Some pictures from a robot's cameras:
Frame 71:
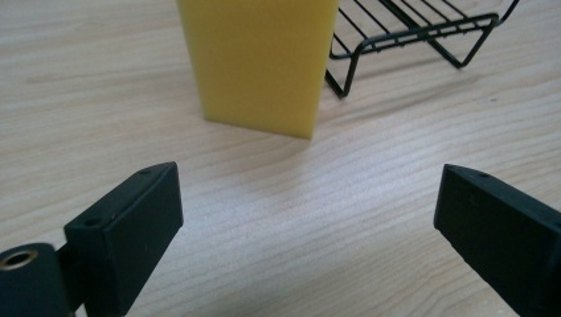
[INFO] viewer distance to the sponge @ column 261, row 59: 14 cm.
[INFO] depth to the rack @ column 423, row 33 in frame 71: 17 cm.
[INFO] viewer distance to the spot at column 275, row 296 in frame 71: 13 cm.
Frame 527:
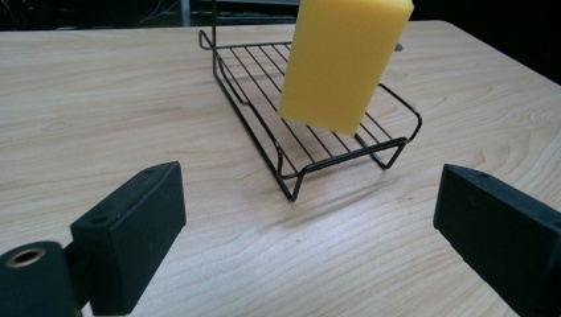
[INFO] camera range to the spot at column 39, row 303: 5 cm.
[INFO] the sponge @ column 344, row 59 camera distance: 20 cm.
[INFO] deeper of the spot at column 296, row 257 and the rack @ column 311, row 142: The rack @ column 311, row 142.
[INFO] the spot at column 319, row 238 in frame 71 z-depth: 14 cm.
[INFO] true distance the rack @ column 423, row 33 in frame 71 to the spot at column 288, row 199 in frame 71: 13 cm.
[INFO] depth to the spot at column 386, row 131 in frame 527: 32 cm.
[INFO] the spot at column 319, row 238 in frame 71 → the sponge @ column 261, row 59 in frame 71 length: 9 cm.
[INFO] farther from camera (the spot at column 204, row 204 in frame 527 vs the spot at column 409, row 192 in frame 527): The spot at column 409, row 192 in frame 527.
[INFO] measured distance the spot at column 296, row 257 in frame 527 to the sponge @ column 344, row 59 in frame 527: 14 cm.
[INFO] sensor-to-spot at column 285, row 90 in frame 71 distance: 15 cm.
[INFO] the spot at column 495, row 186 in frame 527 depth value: 8 cm.
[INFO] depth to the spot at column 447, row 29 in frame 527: 61 cm.
